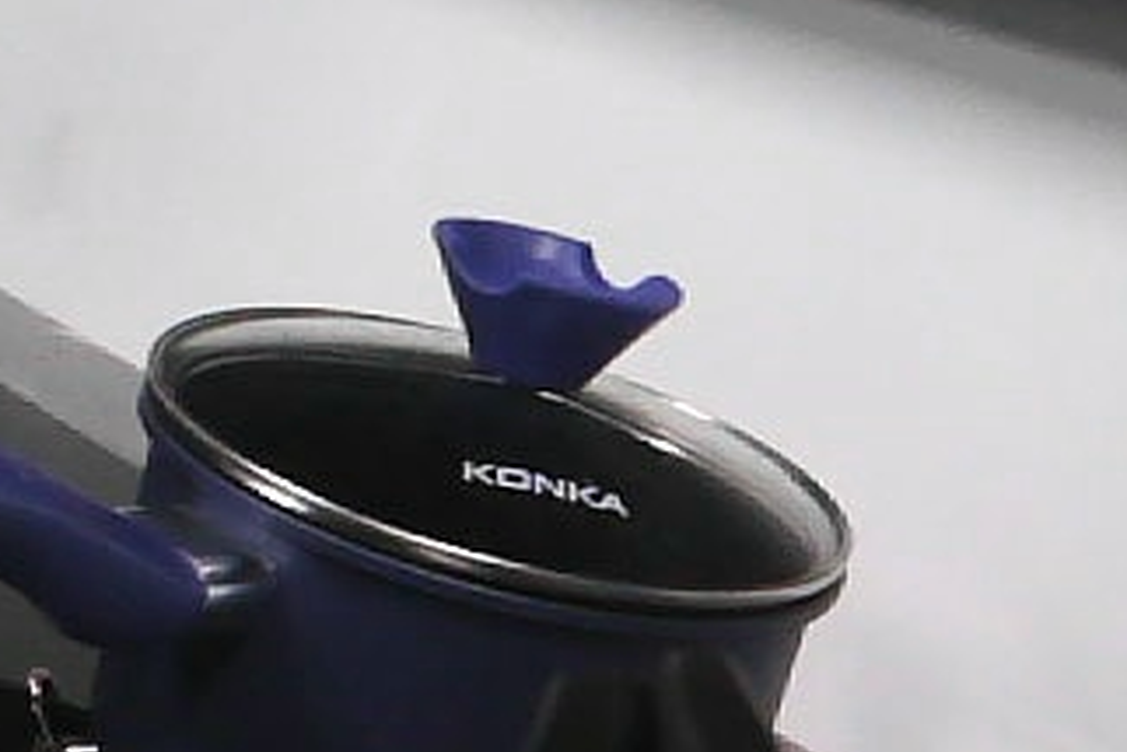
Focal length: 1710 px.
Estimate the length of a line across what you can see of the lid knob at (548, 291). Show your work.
Real size ~ 3.7 cm
Edge pixels: (516, 387), (566, 238)
Apparent size = sqrt((566 - 516)**2 + (387 - 238)**2) = 157 px
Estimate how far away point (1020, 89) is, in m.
0.609
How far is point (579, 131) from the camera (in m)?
0.723
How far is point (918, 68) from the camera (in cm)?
63.2
